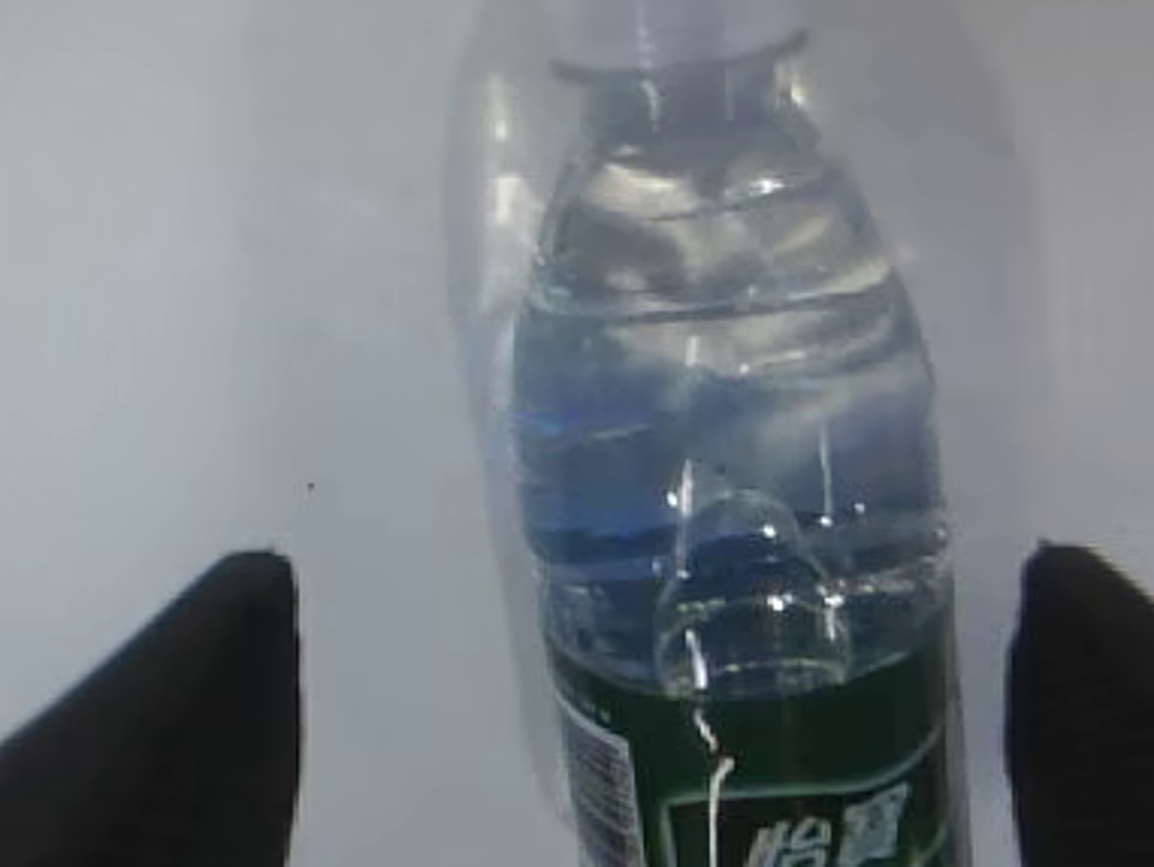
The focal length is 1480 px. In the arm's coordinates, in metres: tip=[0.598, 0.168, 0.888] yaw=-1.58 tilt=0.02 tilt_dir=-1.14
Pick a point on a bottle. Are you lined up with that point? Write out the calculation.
Bottle: pixel (726, 436)
Where the gripper would land: (643, 308)
Error right in the image: about 0.011 m
Error up in the image: about -0.015 m
Image right, in the arm's axes = (cos(yaw), sin(yaw)) = (cos(-1.58), sin(-1.58)) = (-0.009, -1.000)
Image up, in the arm's axes = (-sin(yaw), cos(yaw)) = (1.000, -0.009)
Move = error right * image right + error up * image up = 0.011 * (-0.009, -1.000) + (-0.015) * (1.000, -0.009) = (-0.015, -0.011) m
Target = tip + move = (0.598, 0.168) + (-0.015, -0.011) = (0.583, 0.157) m
Distance to move = sqrt((-0.015)^2 + (-0.011)^2) = 0.019 m
Lined up (within 0.02 m)? 0.019 < 0.02, so yes
